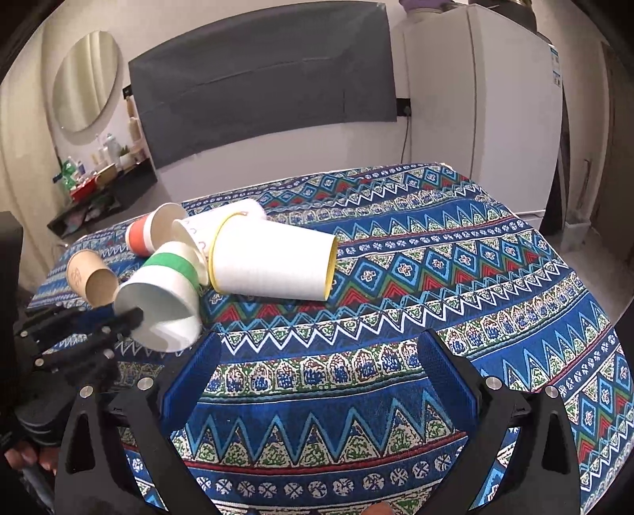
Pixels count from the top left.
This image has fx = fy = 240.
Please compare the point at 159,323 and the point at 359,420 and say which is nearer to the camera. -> point at 359,420
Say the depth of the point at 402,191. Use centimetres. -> 33.6
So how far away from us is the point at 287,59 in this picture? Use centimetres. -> 70.9
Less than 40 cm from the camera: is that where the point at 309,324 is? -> Yes.
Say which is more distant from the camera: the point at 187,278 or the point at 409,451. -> point at 187,278
